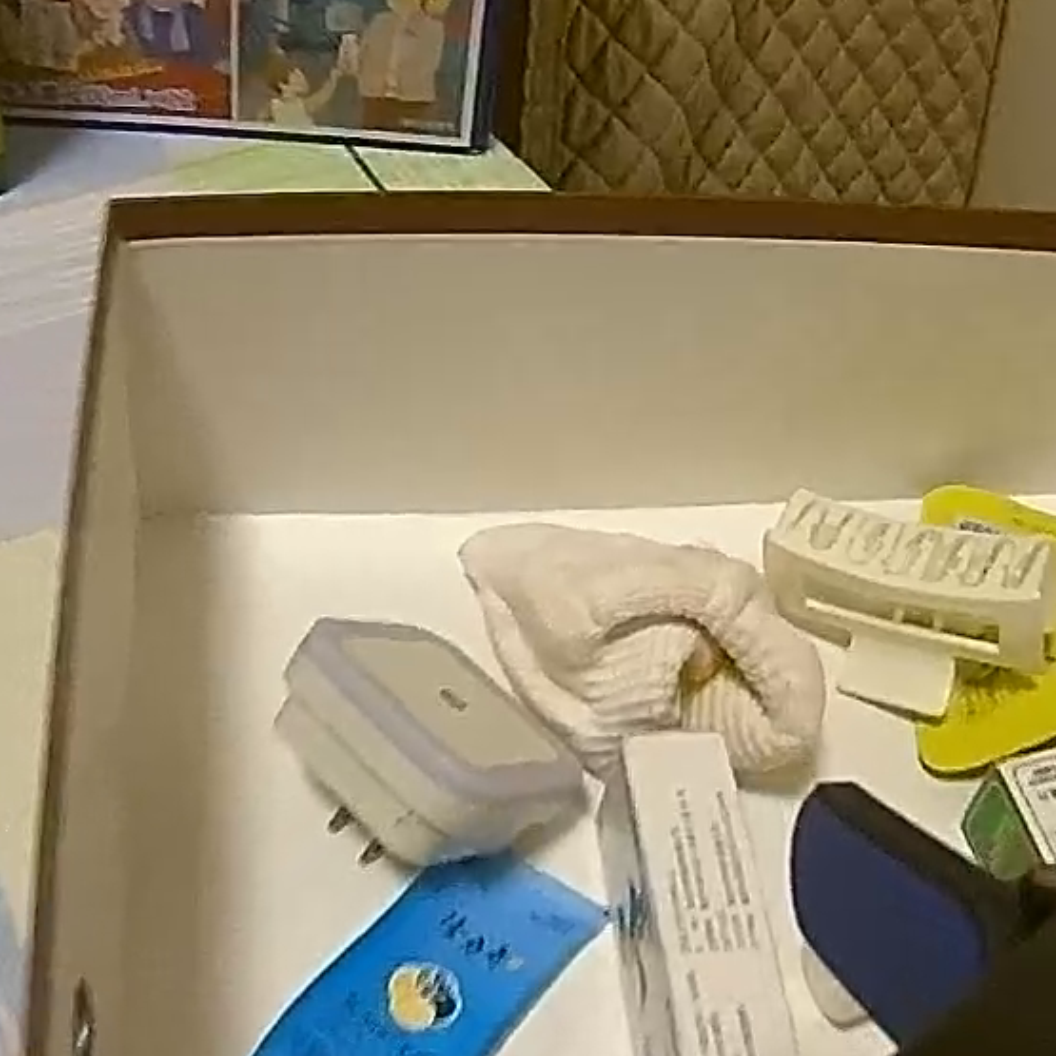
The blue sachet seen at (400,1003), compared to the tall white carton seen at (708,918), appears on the left side in the image.
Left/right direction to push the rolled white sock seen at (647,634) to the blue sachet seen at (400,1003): left.
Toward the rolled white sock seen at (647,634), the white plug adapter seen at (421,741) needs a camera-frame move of 2 inches right, 1 inch up and 1 inch forward.
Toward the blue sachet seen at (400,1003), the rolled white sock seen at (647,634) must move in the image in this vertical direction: down.
